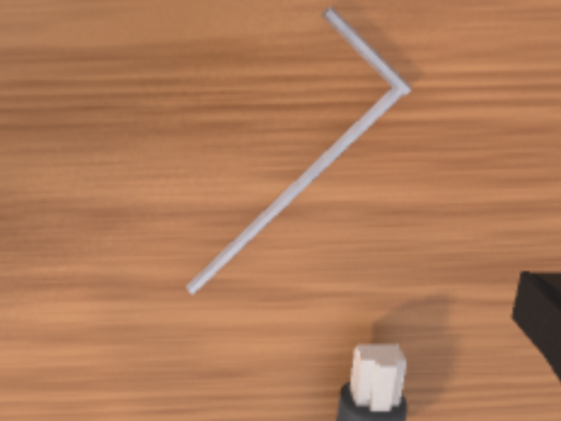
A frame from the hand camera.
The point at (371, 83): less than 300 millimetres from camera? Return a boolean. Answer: True
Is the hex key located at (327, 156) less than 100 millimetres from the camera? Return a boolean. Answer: False
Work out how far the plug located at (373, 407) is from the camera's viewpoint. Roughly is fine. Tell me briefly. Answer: Depth: 171 millimetres.
